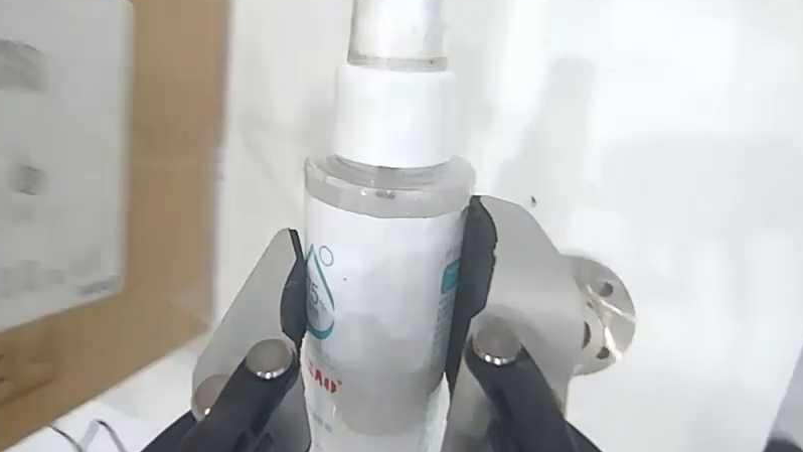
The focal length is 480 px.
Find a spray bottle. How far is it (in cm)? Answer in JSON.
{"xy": [386, 202], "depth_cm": 9.5}
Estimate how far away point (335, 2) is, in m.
0.231
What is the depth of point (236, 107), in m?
0.265
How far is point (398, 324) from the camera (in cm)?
10.6
